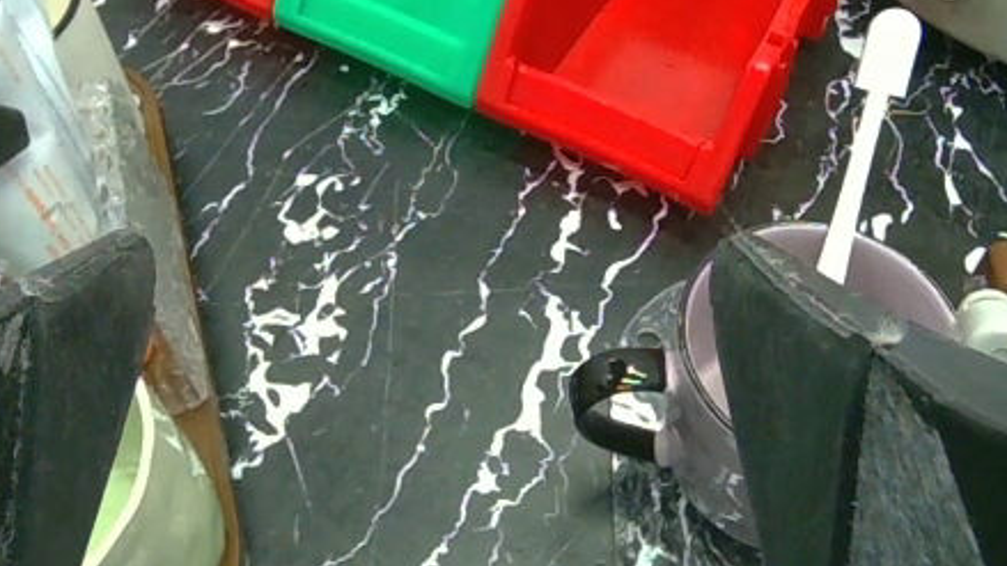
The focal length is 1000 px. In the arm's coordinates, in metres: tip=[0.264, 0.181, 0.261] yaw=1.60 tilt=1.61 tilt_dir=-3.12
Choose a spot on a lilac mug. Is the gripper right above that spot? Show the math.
Lilac mug: pixel (689, 447)
Spot straight below the gripper: below the image
Error right in the image ≈ 0.064 m
Error up in the image ≈ 0.053 m
Image right, in the arm's axes = (cos(yaw), sin(yaw)) = (cos(1.60), sin(1.60)) = (-0.029, 1.000)
Image up, in the arm's axes = (-sin(yaw), cos(yaw)) = (-1.000, -0.029)
Move = error right × image right + error up × image up = 0.064 × (-0.029, 1.000) + 0.053 × (-1.000, -0.029) = (-0.055, 0.062) m
New position = tip + move = (0.264, 0.181) + (-0.055, 0.062) = (0.209, 0.243) m
Length of the move = √((-0.055)² + 0.062²) = 0.083 m
Lined up (within 0.02 m)? 0.083 ≥ 0.02, so no
